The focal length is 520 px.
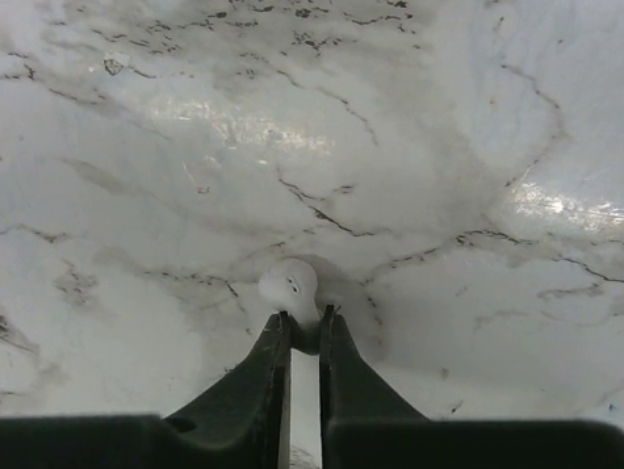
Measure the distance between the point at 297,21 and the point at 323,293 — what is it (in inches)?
2.85

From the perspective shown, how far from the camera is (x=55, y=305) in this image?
0.175 metres

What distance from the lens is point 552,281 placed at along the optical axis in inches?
5.21

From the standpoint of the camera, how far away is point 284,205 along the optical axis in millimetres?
140

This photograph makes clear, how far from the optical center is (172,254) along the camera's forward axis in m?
0.155

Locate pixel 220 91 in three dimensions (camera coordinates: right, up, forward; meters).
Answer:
(-0.023, 0.035, 0.131)

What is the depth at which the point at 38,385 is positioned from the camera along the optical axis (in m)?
0.195

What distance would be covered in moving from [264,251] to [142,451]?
0.113 m

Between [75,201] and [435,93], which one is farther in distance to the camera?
[75,201]

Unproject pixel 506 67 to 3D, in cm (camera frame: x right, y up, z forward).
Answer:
(4.3, 3.7, 11.4)

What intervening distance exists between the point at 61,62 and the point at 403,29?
0.088 meters

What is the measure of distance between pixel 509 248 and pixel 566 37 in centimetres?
5.1

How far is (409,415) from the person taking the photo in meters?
0.075

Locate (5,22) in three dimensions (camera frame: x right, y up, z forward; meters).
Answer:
(-0.078, 0.054, 0.135)

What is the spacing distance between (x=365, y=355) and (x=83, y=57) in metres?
0.113

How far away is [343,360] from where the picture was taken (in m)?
0.104

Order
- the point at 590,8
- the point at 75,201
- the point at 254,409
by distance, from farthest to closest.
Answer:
the point at 75,201, the point at 590,8, the point at 254,409

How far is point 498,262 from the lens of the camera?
134mm

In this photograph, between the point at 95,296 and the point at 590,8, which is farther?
the point at 95,296

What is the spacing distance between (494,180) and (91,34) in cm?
10.6

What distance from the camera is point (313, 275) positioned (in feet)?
0.480

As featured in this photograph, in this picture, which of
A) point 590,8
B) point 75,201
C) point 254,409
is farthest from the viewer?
point 75,201

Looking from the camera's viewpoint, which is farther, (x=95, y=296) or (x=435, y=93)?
(x=95, y=296)
